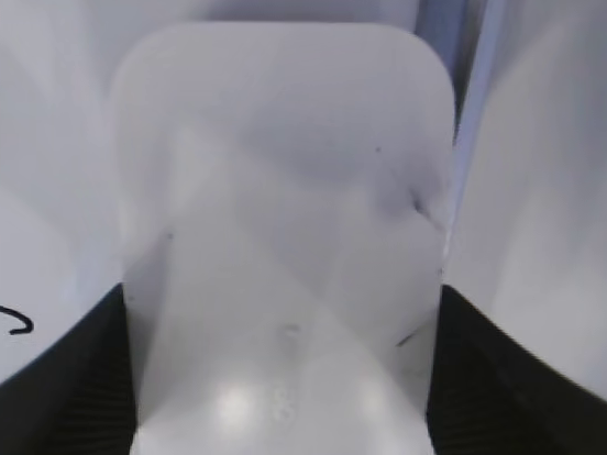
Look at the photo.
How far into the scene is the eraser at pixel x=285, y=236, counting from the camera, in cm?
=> about 9.9 cm
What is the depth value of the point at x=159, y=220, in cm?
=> about 9.8 cm
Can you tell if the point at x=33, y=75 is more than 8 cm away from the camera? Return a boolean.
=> true
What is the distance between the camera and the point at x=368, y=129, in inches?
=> about 3.7 in
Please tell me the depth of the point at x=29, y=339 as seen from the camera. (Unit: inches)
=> about 5.8 in
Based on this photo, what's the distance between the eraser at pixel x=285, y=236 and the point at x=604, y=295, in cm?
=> about 11.7 cm
